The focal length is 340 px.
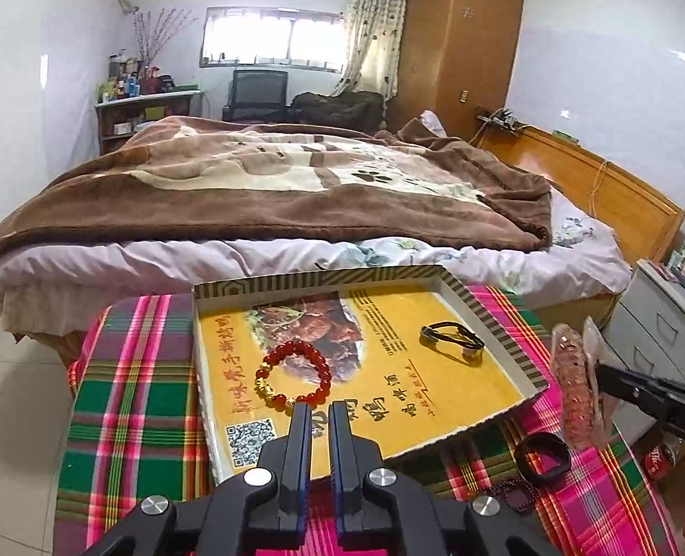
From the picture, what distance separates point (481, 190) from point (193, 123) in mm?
1422

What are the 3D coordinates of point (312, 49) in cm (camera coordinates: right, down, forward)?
(-20.8, -191.1, 230.2)

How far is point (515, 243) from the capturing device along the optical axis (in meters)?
0.866

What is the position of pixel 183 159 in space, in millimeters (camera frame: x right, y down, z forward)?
(-482, -383, 915)

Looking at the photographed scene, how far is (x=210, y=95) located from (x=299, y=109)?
0.754 m

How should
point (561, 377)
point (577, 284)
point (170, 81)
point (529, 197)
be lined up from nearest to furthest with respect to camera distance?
1. point (561, 377)
2. point (577, 284)
3. point (529, 197)
4. point (170, 81)

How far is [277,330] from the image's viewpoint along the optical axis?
340mm

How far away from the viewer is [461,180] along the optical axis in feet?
4.736

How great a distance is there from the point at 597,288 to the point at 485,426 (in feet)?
2.970

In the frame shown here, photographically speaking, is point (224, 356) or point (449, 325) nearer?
point (224, 356)

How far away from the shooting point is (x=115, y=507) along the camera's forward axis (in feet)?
0.508

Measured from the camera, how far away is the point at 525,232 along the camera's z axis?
98.1cm

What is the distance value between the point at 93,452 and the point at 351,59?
2.822 meters

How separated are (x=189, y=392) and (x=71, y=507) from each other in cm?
15.1

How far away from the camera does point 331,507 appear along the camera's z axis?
0.197 metres

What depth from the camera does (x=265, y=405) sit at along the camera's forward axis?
26.1 centimetres

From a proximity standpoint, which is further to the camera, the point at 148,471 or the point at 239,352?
the point at 239,352

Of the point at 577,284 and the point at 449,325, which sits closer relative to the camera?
the point at 449,325

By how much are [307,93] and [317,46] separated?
58.2cm

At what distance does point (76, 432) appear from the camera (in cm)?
19.2

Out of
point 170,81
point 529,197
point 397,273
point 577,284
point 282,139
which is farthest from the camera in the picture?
point 170,81

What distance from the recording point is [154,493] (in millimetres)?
175

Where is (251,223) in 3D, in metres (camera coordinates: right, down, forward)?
(-0.172, -0.107, 0.622)
